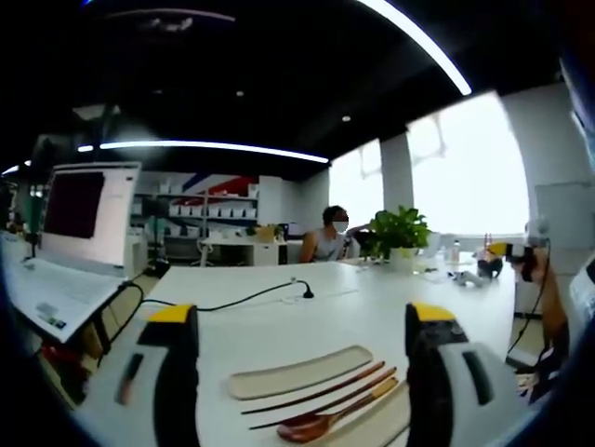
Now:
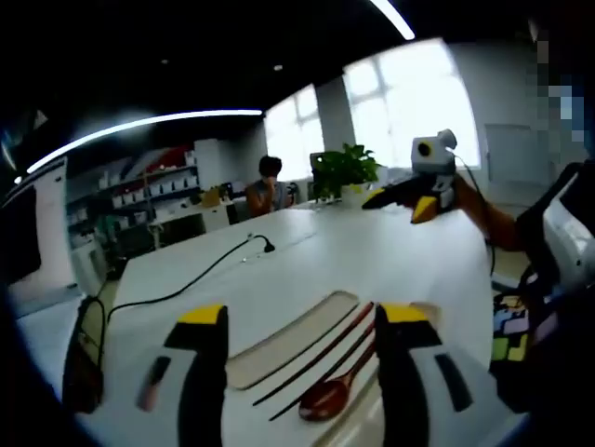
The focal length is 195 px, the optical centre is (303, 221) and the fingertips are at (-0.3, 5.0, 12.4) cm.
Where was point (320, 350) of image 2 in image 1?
[321, 389]
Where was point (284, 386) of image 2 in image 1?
[277, 408]
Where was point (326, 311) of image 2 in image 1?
[339, 360]
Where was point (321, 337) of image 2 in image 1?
[326, 380]
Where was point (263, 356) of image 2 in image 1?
[268, 380]
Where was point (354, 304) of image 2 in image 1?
[367, 360]
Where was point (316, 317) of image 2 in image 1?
[328, 362]
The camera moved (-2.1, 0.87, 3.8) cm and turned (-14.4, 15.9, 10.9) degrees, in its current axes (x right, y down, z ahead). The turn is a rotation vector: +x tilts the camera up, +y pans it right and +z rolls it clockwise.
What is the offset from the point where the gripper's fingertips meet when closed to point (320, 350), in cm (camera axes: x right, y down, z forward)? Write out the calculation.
In image 1: (321, 389)
Lens distortion: too large to triangulate
Depth ≈ 21.5 cm
Right of the camera ≈ 2.3 cm
Down from the camera ≈ 17.0 cm
Offset = (right, down, depth) - fingertips = (2.3, 17.0, 21.5) - (-0.3, 5.0, 12.4) = (2.6, 12.0, 9.1) cm
Between the fingers? no
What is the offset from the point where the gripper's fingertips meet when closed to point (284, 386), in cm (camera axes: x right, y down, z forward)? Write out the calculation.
In image 1: (277, 408)
Lens distortion: too large to triangulate
Depth ≈ 16.2 cm
Right of the camera ≈ -2.1 cm
Down from the camera ≈ 19.0 cm
Offset = (right, down, depth) - fingertips = (-2.1, 19.0, 16.2) - (-0.3, 5.0, 12.4) = (-1.8, 14.0, 3.8) cm
Between the fingers? no
